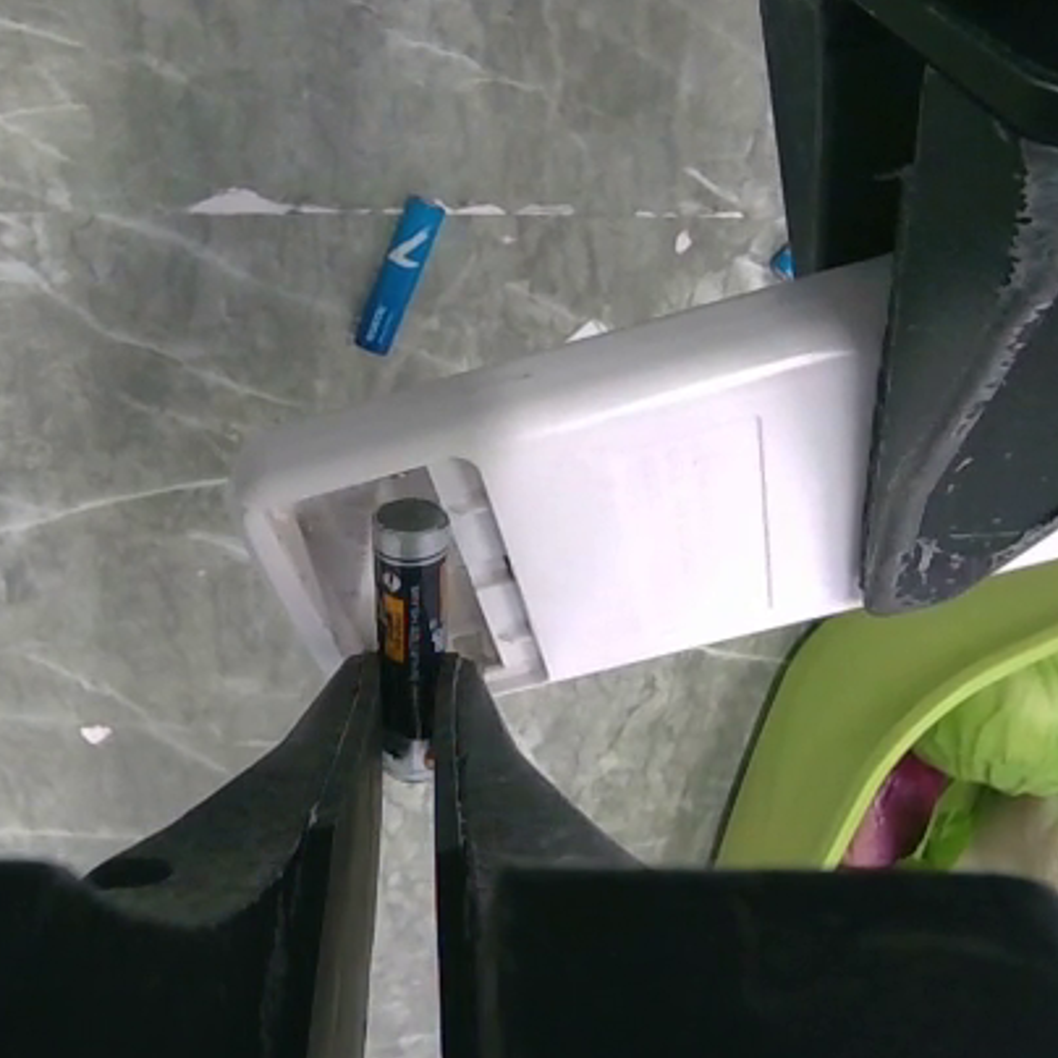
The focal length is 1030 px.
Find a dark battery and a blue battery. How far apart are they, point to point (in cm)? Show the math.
Dark battery: pixel (409, 527), depth: about 12.8 cm
Blue battery: pixel (420, 216), depth: about 26.9 cm
Gap across the image: about 8.5 cm
Depth gap = 26.9 - 12.8 = 14.1 cm
Total distance = sqrt(gap across the image^2 + depth gap^2) = sqrt(8.5^2 + 14.1^2) = 16.5 cm
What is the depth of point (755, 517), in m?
0.14
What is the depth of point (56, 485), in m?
0.28
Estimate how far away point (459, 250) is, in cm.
28.9
